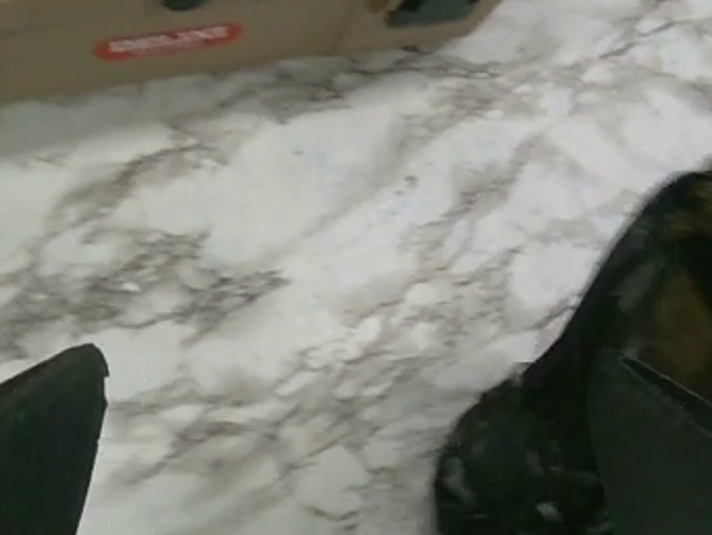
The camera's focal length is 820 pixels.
Input: How far away from the viewer does the spot at column 111, row 46 sit?
Output: 425 millimetres
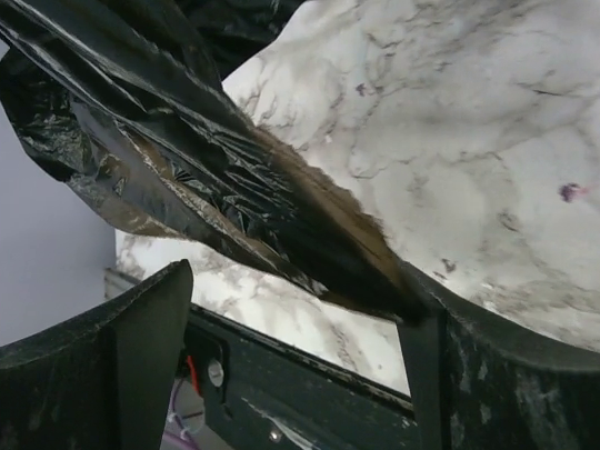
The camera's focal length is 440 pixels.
Input: How far away from the viewer does the spot at column 441, row 149 sit?
Output: 262 millimetres
